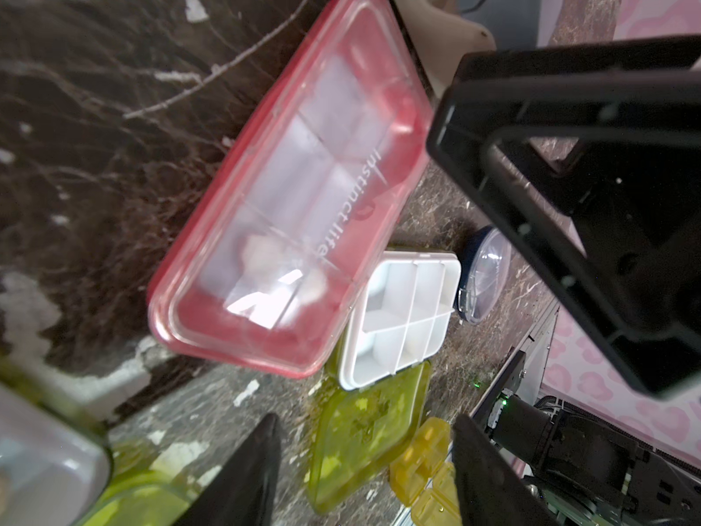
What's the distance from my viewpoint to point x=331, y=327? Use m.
It's roughly 0.112m from the lens.
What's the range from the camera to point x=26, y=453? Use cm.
Roughly 6.8cm from the viewpoint.
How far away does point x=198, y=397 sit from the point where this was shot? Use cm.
10.8cm.
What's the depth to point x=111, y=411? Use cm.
The camera is 9.1cm from point x=111, y=411.
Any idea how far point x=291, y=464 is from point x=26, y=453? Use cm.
It comes to 10.9cm.
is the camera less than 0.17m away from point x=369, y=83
yes
